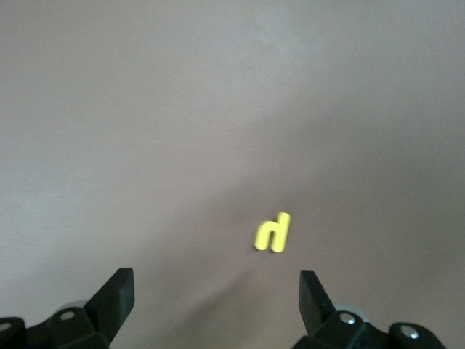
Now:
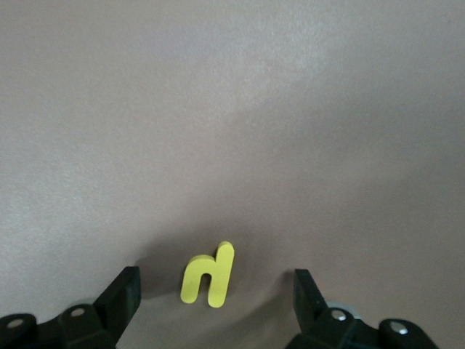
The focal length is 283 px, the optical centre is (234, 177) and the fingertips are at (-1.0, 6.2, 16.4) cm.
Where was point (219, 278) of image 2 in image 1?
[281, 234]
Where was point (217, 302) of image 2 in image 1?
[279, 249]
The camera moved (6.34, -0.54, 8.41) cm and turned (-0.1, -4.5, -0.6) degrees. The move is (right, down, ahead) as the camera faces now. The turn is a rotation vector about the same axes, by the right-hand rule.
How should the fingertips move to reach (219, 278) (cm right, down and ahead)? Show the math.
Same point in image 1: (281, 234)
Lens distortion: small
Without the rotation = (281, 234) rotated by (0.1, 4.5, 0.6) degrees = (304, 235)
Shift in x = 304 - 219 = 85 px
Pixels from centre = 304 - 234 = 70 px
Depth = (focal length * move right - pixels from centre * move ahead) / shift = (283 * 6.34 - 70 * 8.41) / 85 = (1794.22 - 588.7) / 85 = 1205.52 / 85 = 14.2 cm
Right of the camera = (x - centre x) * depth / focal length = (219 - 234) * 14.2 / 283 = -0.8 cm
Down from the camera = (y - centre y) * depth / focal length = (278 - 177) * 14.2 / 283 = 5.1 cm
Offset = (right, down, depth) - fingertips = (-0.8, 5.1, 14.2) - (-1.0, 6.2, 16.4) = (0.2, -1.1, -2.2) cm
Between the fingers? maybe
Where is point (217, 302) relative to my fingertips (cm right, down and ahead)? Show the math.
Same point in image 1: (279, 249)
Lens distortion: small
Without the rotation = (279, 249) rotated by (0.1, 4.5, 0.6) degrees = (301, 250)
Shift in x = 301 - 217 = 84 px
Pixels from centre = 301 - 234 = 67 px
Depth = (focal length * move right - pixels from centre * move ahead) / shift = (283 * 6.34 - 67 * 8.41) / 84 = (1794.22 - 563.47) / 84 = 1230.75 / 84 = 14.7 cm
Right of the camera = (x - centre x) * depth / focal length = (217 - 234) * 14.7 / 283 = -0.9 cm
Down from the camera = (y - centre y) * depth / focal length = (302 - 177) * 14.7 / 283 = 6.5 cm
Offset = (right, down, depth) - fingertips = (-0.9, 6.5, 14.7) - (-1.0, 6.2, 16.4) = (0.1, 0.3, -1.7) cm
Between the fingers? yes
